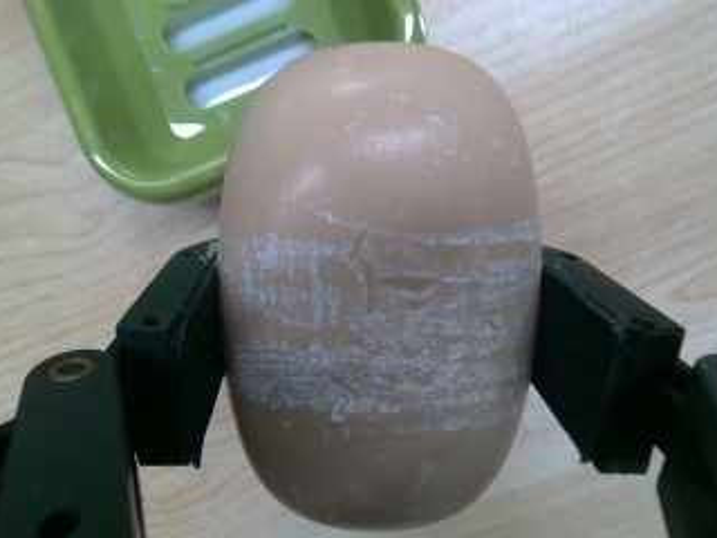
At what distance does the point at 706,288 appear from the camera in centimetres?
16.2

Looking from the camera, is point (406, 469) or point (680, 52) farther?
point (680, 52)

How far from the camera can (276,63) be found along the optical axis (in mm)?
147

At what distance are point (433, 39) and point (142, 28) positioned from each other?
89mm

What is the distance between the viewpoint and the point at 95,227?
0.528 ft

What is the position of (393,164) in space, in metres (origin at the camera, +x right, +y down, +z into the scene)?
(0.004, -0.014, 0.065)

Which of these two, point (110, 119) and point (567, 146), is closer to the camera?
point (110, 119)

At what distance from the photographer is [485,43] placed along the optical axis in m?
0.15

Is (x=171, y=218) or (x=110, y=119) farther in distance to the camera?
(x=171, y=218)

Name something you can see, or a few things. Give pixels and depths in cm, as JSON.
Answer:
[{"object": "pale wooden tabletop", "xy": [655, 135], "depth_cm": 15.4}]

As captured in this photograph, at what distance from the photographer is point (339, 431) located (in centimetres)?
7.4

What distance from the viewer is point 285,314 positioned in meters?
0.07

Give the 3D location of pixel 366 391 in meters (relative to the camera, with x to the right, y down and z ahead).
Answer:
(0.001, 0.018, 0.071)

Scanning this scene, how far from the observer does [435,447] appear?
75mm

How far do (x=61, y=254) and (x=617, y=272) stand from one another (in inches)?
7.33

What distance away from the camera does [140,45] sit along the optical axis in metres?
0.14

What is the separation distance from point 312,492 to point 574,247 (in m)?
0.12

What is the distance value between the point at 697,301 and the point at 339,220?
0.15m
